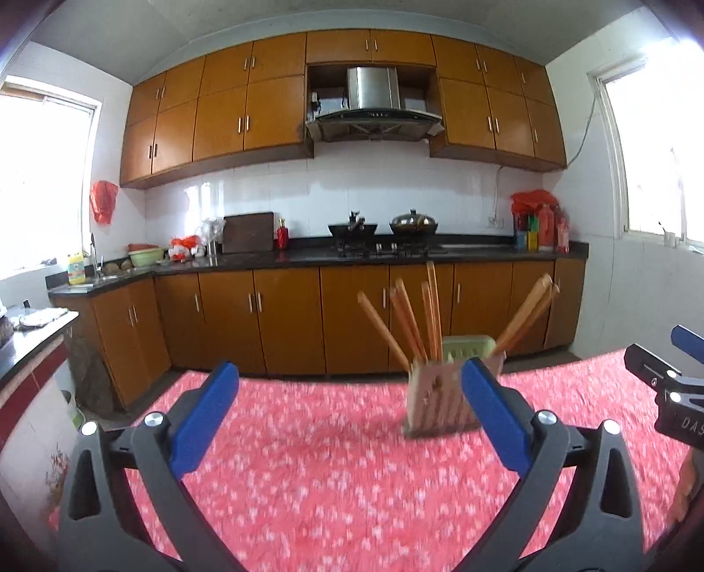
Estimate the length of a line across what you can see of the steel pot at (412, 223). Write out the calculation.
True size ≈ 27.7 cm
Edges: (390, 222), (436, 222)
Size in pixels = 436 − 390 = 46 px
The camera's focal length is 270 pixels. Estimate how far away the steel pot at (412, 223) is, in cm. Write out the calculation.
Distance from the camera = focal length × true size ÷ size in pixels = 270 × 27.7 ÷ 46 = 162.6 cm
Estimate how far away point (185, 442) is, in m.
0.06
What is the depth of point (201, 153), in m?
1.41
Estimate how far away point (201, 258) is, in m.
1.67
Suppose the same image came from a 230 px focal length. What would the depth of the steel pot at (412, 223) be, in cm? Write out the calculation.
Distance from the camera = focal length × true size ÷ size in pixels = 230 × 27.7 ÷ 46 = 138.5 cm
